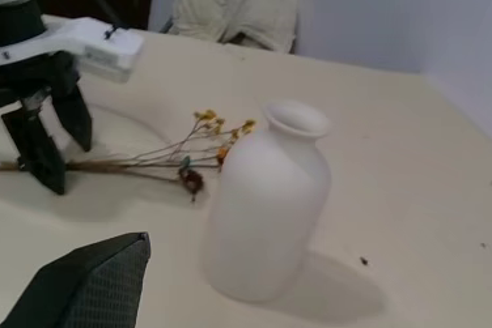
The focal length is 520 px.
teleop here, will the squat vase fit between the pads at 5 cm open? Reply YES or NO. NO
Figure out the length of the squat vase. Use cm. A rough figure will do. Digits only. 15
